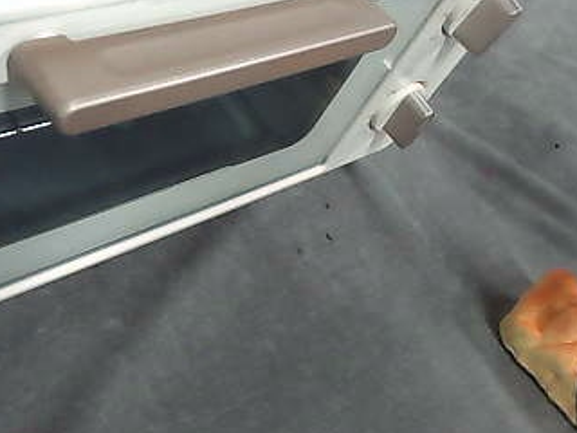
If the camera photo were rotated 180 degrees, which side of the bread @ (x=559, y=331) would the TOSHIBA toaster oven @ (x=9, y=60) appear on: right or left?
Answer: Right.
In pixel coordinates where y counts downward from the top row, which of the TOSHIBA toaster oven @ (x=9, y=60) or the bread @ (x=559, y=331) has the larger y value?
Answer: The bread.
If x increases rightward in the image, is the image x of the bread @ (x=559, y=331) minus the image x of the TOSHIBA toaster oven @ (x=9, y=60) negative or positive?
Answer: Positive.
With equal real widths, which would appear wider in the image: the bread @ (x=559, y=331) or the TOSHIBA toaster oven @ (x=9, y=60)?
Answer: The TOSHIBA toaster oven.
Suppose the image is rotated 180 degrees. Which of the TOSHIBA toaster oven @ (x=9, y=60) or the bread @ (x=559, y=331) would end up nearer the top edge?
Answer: The bread.
